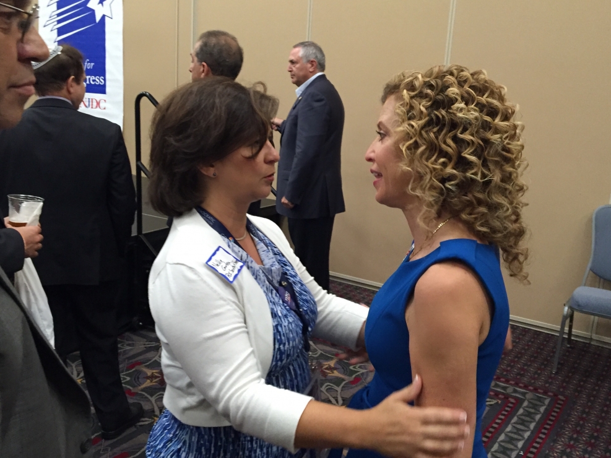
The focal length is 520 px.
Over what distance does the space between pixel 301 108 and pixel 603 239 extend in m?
2.38

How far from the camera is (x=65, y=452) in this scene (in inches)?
39.6

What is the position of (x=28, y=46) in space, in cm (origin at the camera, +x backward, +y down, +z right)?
(-91, -32, -48)

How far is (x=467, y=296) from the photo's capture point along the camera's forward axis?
3.16 ft

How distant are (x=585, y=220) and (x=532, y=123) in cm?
84

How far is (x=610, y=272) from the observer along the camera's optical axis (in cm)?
374

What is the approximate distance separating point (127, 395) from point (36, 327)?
215cm

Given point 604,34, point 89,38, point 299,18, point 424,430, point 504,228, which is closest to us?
point 424,430

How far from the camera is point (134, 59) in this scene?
619 cm

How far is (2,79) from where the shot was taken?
868 mm

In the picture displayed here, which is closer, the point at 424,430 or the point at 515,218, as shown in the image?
the point at 424,430

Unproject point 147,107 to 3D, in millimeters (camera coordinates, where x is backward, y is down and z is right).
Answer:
(-6287, -1467, -1903)

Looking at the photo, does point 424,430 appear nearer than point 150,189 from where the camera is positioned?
Yes

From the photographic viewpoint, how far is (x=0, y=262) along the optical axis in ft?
5.33

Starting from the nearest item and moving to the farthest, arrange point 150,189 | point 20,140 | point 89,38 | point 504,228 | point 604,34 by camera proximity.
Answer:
point 504,228
point 150,189
point 20,140
point 604,34
point 89,38

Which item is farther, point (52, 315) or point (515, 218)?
point (52, 315)

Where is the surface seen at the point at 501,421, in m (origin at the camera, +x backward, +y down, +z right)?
(-2.86, 1.05, 1.07)

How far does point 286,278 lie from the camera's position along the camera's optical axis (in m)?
1.40

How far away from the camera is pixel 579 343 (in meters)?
3.97

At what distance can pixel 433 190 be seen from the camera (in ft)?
3.53

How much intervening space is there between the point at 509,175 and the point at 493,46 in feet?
11.3

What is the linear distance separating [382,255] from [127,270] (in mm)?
2288

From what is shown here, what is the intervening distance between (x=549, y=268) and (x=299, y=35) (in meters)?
3.06
